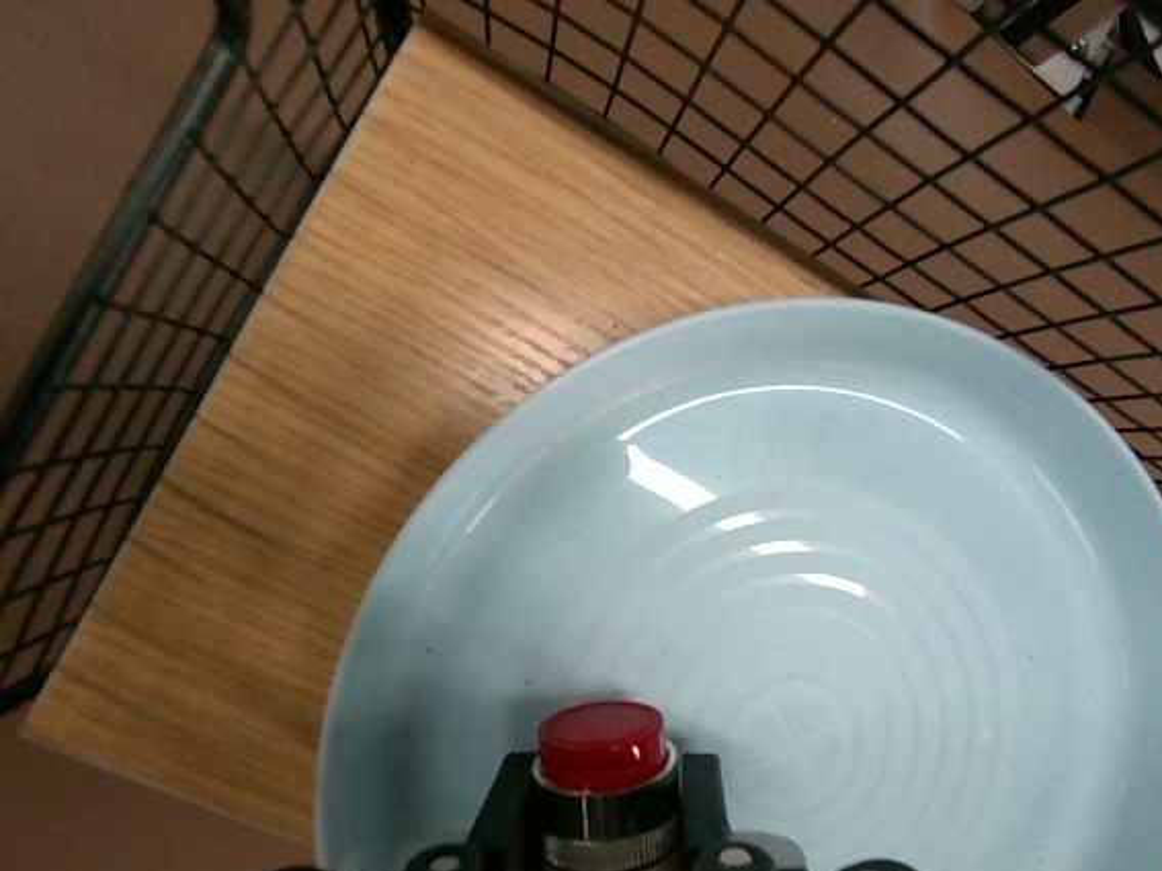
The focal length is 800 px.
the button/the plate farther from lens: The plate
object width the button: 2.4 centimeters
